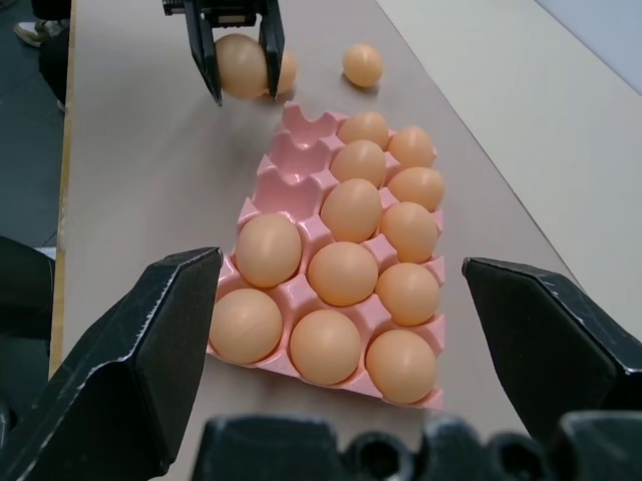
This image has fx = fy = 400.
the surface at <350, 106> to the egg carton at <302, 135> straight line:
3 inches
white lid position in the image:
white lid not found
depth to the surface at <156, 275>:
3 inches
